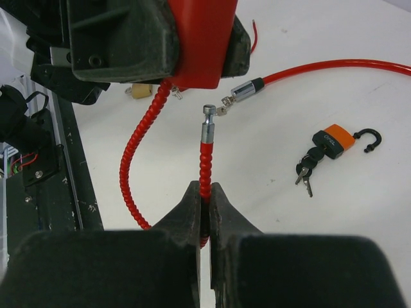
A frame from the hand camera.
Judging by eye, the metal pin at [207, 125] is 4.1 inches from the camera.
The spot at pixel [206, 206] has a depth from the camera of 4.1 inches.
The spot at pixel [86, 171] sits 18.6 inches from the camera.
As the crow flies, the orange padlock at [333, 143] to the metal pin at [207, 125] is 12.3 inches.
Going straight from the spot at pixel [158, 46] to the spot at pixel [86, 171] covers 18.1 inches.
The distance between the lens and the orange padlock at [333, 143] is 14.2 inches.
The spot at pixel [206, 206] and the spot at pixel [101, 135] sit about 18.1 inches from each other.
In the real scene, the spot at pixel [41, 95] and the spot at pixel [395, 121] are separated by 29.1 inches, point to point.
